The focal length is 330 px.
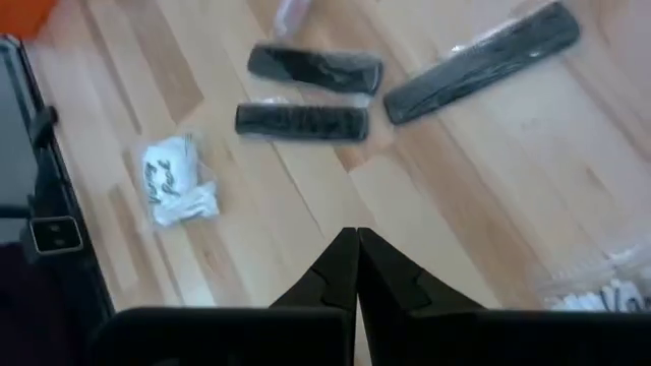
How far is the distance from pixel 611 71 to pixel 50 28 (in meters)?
0.627

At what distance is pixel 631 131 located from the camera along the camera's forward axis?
18.9cm

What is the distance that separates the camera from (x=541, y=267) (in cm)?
20.4

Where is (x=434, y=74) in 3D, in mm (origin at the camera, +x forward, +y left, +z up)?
(236, -78, 78)

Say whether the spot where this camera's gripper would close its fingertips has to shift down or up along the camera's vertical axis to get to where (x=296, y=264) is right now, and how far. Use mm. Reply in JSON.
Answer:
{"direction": "down", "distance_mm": 50}

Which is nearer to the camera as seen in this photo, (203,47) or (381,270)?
(381,270)

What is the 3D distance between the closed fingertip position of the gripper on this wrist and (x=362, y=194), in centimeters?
14.7

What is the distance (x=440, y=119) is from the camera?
0.764ft

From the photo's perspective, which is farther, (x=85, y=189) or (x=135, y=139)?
(x=85, y=189)

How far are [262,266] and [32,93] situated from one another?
17.57 inches

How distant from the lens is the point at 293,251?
27.9 centimetres

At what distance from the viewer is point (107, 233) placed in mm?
384

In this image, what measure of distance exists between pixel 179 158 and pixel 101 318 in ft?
0.745

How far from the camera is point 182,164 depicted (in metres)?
0.308

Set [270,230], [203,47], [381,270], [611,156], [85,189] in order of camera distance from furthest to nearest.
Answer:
1. [85,189]
2. [203,47]
3. [270,230]
4. [611,156]
5. [381,270]

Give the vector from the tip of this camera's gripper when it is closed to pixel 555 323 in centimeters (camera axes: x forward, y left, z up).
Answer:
(-7.5, -1.4, 0.4)

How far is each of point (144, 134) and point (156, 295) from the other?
17.4cm

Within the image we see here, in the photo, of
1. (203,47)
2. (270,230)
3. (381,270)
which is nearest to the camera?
(381,270)

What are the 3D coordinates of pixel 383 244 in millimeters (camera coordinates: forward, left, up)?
(91, -16, -17)

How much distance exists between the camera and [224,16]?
0.320 m

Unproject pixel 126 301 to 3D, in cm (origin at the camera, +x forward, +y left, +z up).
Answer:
(36.5, 22.2, -13.2)

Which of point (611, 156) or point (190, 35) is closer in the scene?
point (611, 156)

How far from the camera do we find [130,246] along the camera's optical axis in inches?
14.39

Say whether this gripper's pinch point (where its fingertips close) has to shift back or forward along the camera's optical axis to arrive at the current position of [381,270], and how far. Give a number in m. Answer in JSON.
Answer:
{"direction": "back", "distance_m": 0.035}

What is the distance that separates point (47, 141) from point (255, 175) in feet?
1.130

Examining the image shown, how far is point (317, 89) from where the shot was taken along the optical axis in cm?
27.5

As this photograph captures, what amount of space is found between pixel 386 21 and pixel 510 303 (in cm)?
21.8
